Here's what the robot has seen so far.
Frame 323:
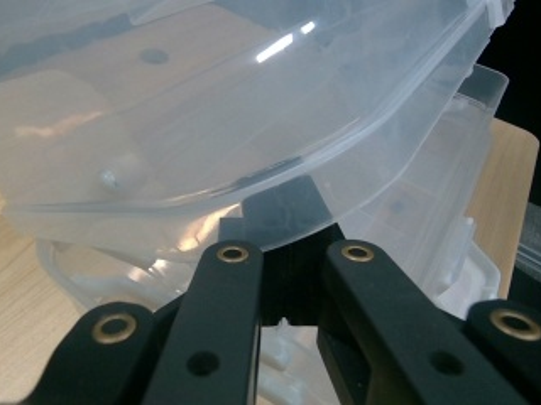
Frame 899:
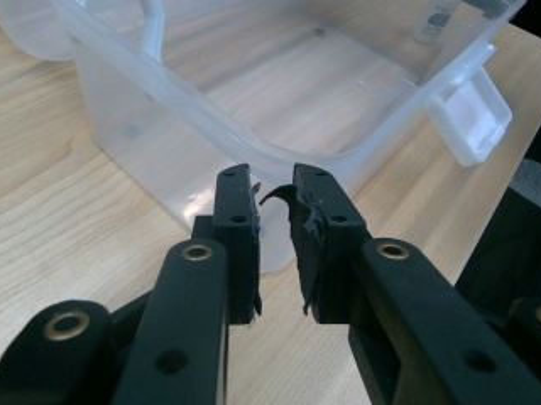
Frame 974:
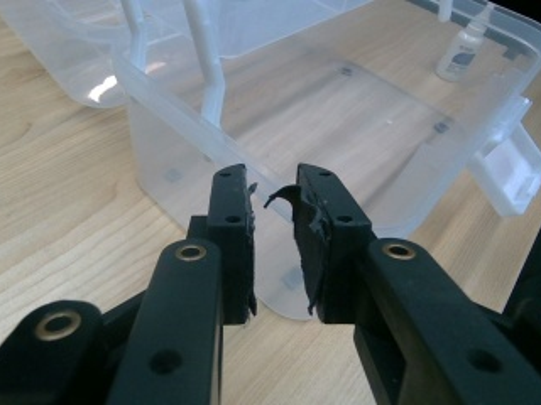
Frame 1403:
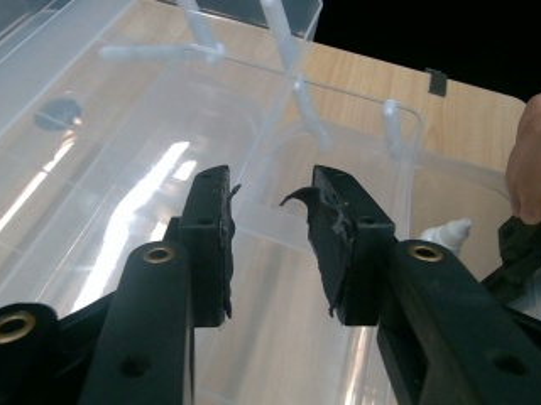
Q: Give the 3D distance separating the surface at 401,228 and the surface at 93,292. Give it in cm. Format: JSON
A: {"estimate_cm": 27.3}
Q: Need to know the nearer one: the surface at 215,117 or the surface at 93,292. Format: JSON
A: {"estimate": "surface at 93,292"}
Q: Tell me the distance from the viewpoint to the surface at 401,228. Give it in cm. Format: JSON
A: {"estimate_cm": 34.5}
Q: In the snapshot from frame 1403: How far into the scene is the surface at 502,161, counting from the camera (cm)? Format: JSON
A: {"estimate_cm": 42.1}
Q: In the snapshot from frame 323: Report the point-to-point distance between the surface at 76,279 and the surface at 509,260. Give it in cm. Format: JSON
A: {"estimate_cm": 38.8}
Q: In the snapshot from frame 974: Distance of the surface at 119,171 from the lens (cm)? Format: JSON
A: {"estimate_cm": 27.0}
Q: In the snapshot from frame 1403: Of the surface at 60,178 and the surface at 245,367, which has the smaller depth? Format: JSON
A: {"estimate": "surface at 245,367"}
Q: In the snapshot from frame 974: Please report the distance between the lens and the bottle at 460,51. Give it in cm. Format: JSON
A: {"estimate_cm": 39.8}
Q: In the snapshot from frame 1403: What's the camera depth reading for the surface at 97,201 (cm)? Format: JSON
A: {"estimate_cm": 32.9}
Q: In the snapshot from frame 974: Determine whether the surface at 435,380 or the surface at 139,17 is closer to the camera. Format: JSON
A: {"estimate": "surface at 435,380"}
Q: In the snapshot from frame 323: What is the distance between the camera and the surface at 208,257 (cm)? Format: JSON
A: {"estimate_cm": 7.5}
